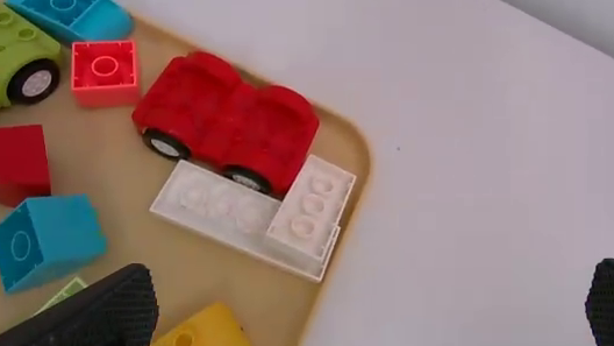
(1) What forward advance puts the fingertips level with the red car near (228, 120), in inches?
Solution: 6.4 inches
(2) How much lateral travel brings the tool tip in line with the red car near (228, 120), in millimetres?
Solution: left by 82 millimetres
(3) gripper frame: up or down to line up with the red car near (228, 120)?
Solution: down
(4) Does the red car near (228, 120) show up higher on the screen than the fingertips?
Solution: yes
